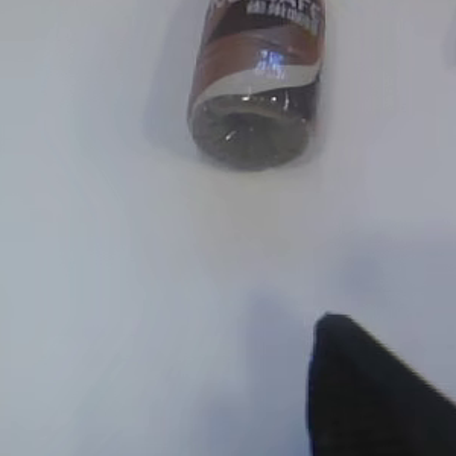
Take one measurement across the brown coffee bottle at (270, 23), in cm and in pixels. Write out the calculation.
Actual size ≈ 5.2 cm
Edge pixels: (209, 13), (323, 32)
Size in the image = sqrt((323 - 209)^2 + (32 - 13)^2) = 116 px
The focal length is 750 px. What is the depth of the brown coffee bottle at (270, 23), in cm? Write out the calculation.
Distance from the camera = focal length * actual size / size in the image = 750 * 5.2 / 116 = 33.6 cm
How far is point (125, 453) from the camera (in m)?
0.302
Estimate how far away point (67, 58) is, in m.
0.392
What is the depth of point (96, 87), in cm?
38.4
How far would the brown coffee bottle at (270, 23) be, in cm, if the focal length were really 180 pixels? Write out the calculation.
Distance from the camera = focal length * actual size / size in the image = 180 * 5.2 / 116 = 8.1 cm
